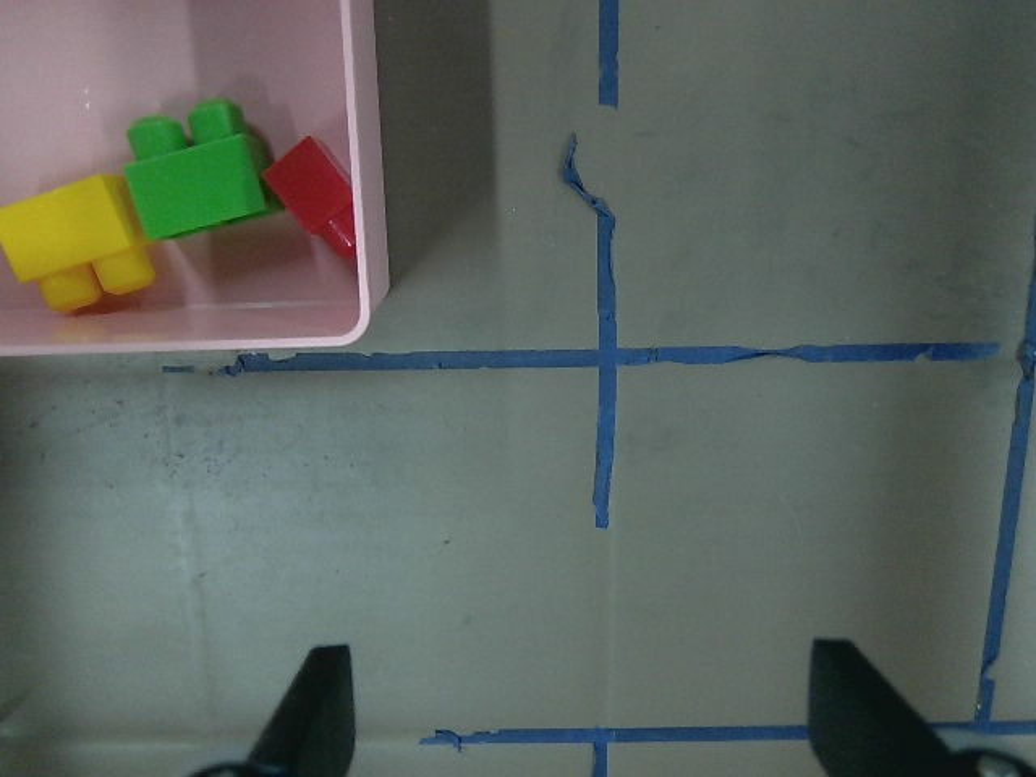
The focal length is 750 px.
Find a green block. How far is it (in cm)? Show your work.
Location: (206, 185)
Endpoints: (128, 185), (264, 150)
Span in the image = √((264 - 128)² + (185 - 150)²) = 140 px
Physical span ≈ 6.8 cm
Distance from the camera = focal length × physical span / span in the image = 750 × 6.8 / 140 = 36.4 cm
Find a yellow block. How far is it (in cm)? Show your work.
Location: (73, 238)
Endpoints: (12, 268), (138, 225)
Span in the image = √((138 - 12)² + (268 - 225)²) = 133 px
Physical span ≈ 6.8 cm
Distance from the camera = focal length × physical span / span in the image = 750 × 6.8 / 133 = 38.3 cm
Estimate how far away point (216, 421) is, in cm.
43.2
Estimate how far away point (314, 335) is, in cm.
32.2
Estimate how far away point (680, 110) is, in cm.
39.7
